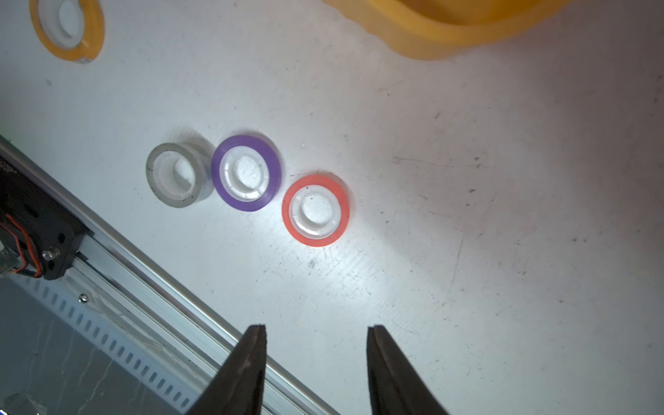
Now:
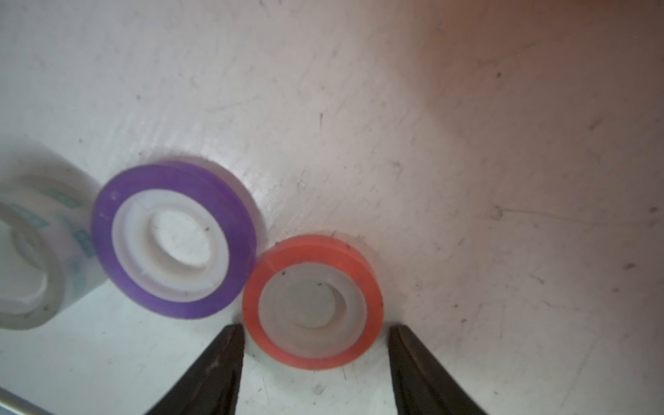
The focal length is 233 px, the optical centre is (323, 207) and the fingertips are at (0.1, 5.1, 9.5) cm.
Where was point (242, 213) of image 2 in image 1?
[276, 159]
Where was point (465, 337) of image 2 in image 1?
[389, 232]
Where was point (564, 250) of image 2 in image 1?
[434, 180]
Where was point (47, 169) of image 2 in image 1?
[193, 139]
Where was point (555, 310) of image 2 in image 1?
[437, 216]
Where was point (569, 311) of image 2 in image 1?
[444, 217]
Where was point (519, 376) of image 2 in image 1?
[423, 260]
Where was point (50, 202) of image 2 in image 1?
[196, 152]
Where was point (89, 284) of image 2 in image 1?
[206, 194]
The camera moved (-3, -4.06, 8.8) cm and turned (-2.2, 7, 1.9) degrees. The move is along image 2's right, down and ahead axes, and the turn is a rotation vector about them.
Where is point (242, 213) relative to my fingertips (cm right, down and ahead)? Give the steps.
Same point in image 1: (276, 159)
Lens distortion: small, but non-square pixels can throw off triangulation
Depth: about 8.0 cm
Right of the camera = (x - centre x) * depth / focal length = (242 - 323) * 8.0 / 233 = -2.8 cm
Down from the camera = (y - centre y) * depth / focal length = (213 - 207) * 8.0 / 233 = 0.2 cm
Offset = (right, down, depth) - fingertips = (-2.8, 0.2, 8.0) - (0.1, 5.1, 9.5) = (-2.9, -4.9, -1.5) cm
Would closing now pinch that exact spot? no
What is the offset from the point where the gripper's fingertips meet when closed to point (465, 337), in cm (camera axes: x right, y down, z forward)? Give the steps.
Same point in image 1: (389, 232)
Lens distortion: small
Without the rotation = (389, 232) rotated by (2.2, -7, -1.9) degrees = (360, 221)
Disparity in y = 221 - 337 = -116 px
Pixels from centre = 221 - 207 = 14 px
Depth = (focal length * move down - pixels from centre * move ahead) / disparity = (233 * (-4.06) - 14 * 8.8) / (-116) = (-945.98 - 123.2) / (-116) = -1069.18 / (-116) = 9.2 cm
Right of the camera: about 5.7 cm
Down from the camera: about 4.8 cm
Offset = (right, down, depth) - fingertips = (5.7, 4.8, 9.2) - (0.1, 5.1, 9.5) = (5.6, -0.3, -0.3) cm
Would closing now pinch that exact spot? no
